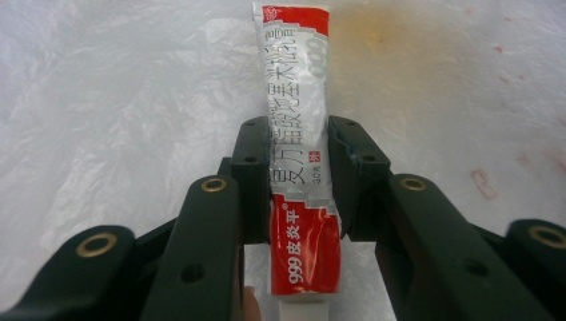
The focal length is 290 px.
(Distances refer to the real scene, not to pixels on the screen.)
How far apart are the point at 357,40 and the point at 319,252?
133mm

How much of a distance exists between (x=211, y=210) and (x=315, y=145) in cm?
4.1

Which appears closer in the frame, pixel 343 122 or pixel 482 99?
pixel 343 122

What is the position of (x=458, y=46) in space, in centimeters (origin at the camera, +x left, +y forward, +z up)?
(-10.5, 17.3, 6.9)

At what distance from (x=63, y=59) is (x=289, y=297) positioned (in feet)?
0.516

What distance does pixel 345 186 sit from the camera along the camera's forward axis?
0.084 m

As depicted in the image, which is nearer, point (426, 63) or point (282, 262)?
point (282, 262)

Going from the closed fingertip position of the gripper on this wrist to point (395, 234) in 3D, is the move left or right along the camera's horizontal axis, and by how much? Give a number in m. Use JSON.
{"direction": "right", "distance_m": 0.023}

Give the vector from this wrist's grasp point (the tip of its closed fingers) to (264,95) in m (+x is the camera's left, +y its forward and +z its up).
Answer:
(0.014, 0.034, 0.027)

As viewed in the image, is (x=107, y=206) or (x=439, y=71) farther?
(x=439, y=71)

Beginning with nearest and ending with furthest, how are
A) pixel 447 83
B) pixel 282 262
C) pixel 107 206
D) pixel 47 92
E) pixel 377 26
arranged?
pixel 282 262
pixel 107 206
pixel 47 92
pixel 447 83
pixel 377 26

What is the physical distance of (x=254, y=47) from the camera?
0.522ft

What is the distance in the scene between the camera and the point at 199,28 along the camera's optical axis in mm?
164

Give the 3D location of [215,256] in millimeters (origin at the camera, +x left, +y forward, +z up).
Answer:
(13, 55, -18)

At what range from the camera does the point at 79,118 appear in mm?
128

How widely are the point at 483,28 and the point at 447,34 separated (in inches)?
1.10

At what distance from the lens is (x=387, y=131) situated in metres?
0.135

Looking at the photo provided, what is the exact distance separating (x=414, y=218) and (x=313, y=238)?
31 mm

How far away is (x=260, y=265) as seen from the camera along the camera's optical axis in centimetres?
9.8

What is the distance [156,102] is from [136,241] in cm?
8.9

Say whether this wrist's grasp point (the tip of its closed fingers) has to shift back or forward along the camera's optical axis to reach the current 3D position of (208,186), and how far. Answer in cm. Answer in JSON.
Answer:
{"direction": "back", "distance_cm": 3.1}

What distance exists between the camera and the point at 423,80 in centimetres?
15.5

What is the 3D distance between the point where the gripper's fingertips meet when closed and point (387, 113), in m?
0.060

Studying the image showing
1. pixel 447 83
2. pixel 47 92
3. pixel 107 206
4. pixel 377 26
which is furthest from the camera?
pixel 377 26

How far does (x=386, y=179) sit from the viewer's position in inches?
3.08

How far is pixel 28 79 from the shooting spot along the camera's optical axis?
13.7cm

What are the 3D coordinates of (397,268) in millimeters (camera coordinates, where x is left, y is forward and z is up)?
(-28, 71, -26)
